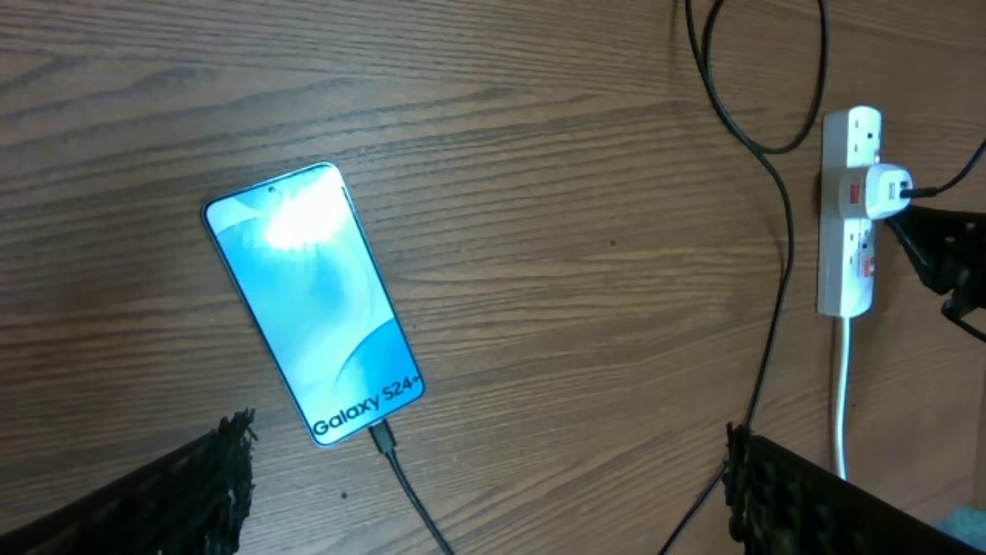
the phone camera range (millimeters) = 279
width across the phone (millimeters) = 74
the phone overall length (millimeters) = 155
